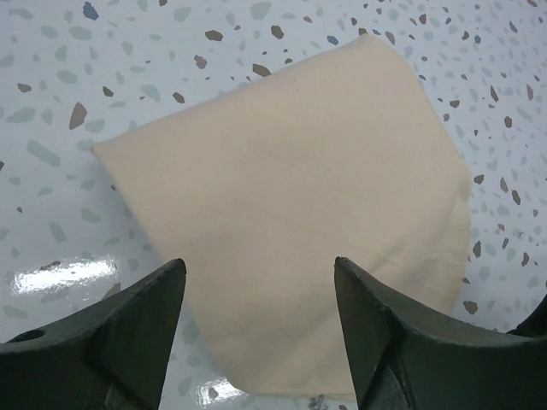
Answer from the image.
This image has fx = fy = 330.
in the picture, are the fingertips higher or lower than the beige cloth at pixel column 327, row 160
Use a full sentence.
The fingertips are lower in the picture.
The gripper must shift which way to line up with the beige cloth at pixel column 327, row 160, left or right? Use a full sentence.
Compared with the jaws, the beige cloth at pixel column 327, row 160 is off to the right.
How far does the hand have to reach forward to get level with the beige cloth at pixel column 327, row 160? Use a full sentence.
Looking down the gripper's axis, the fingertips are behind the beige cloth at pixel column 327, row 160 by 5.5 in.
